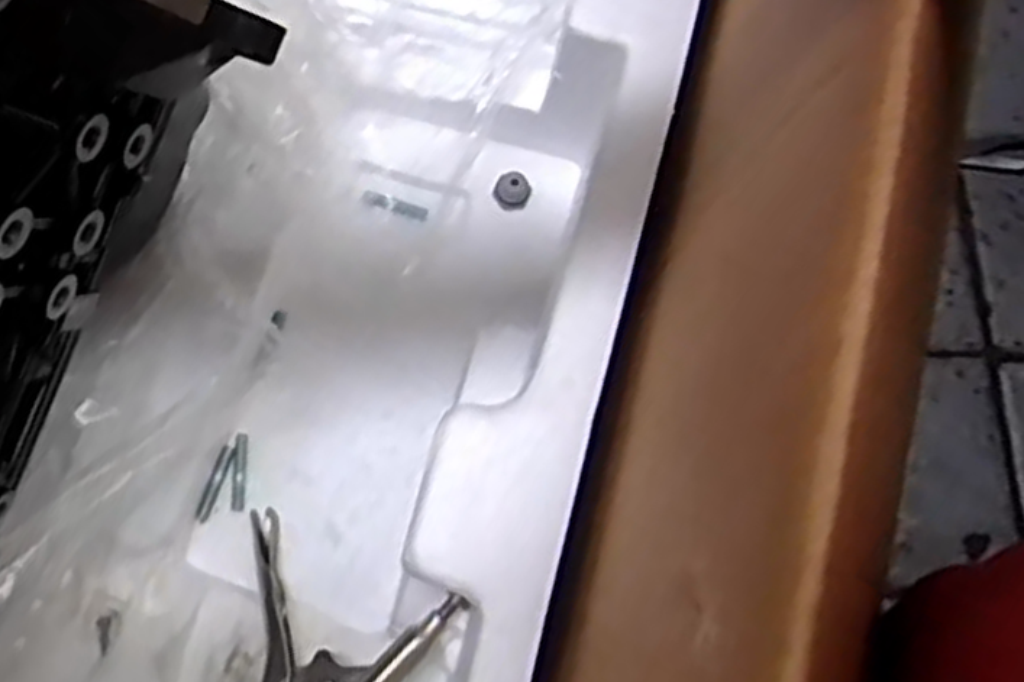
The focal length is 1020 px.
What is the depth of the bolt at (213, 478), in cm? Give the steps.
Edge pixels: (231, 444), (200, 523)
Real size ≈ 5.0 cm
Size in pixels = sqrt((231 - 200)^2 + (523 - 444)^2) = 85 px
Depth = focal length * real size / size in pixels = 1020 * 5.0 / 85 = 60.0 cm
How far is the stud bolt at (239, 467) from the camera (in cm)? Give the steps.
Edge pixels: (241, 432), (237, 512)
Real size ≈ 4.8 cm
Size in pixels = sqrt((241 - 237)^2 + (512 - 432)^2) = 80 px
Depth = focal length * real size / size in pixels = 1020 * 4.8 / 80 = 61.2 cm
